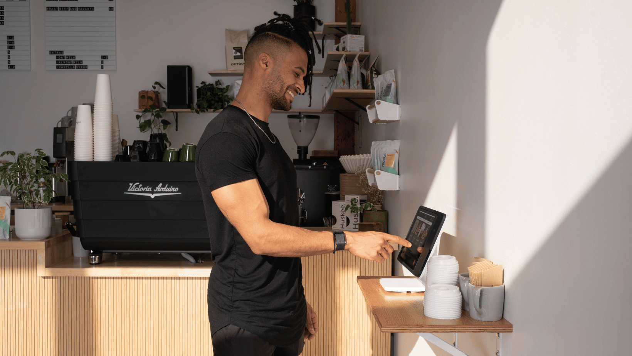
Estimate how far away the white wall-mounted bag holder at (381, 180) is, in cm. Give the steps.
Endpoints: (366, 176), (400, 182)
Actual size ≈ 15.7 cm
Size in pixels = sqrt((400 - 366)^2 + (182 - 176)^2) = 35 px
Focal length ≈ 450 px
Distance = focal length * actual size / size in pixels = 450 * 15.7 / 35 = 201.9 cm
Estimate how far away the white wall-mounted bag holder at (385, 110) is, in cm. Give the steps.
Endpoints: (366, 111), (400, 111)
Actual size ≈ 15.6 cm
Size in pixels = 400 - 366 = 34 px
Distance = focal length * actual size / size in pixels = 450 * 15.6 / 34 = 206.5 cm
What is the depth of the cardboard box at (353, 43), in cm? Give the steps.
Endpoints: (339, 44), (364, 44)
Actual size ≈ 16.8 cm
Size in pixels = 364 - 339 = 25 px
Distance = focal length * actual size / size in pixels = 450 * 16.8 / 25 = 302.4 cm
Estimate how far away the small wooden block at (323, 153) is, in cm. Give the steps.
Endpoints: (311, 153), (338, 153)
Actual size ≈ 24.6 cm
Size in pixels = 338 - 311 = 27 px
Distance = focal length * actual size / size in pixels = 450 * 24.6 / 27 = 410.0 cm
